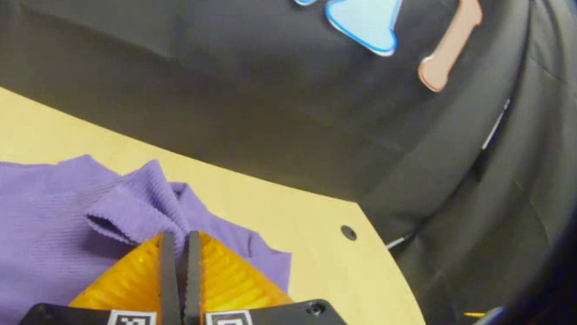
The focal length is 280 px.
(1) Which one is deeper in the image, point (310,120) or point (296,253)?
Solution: point (310,120)
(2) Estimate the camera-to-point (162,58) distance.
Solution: 384mm
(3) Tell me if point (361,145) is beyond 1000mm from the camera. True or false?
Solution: false
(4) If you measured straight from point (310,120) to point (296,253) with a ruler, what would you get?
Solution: 281mm
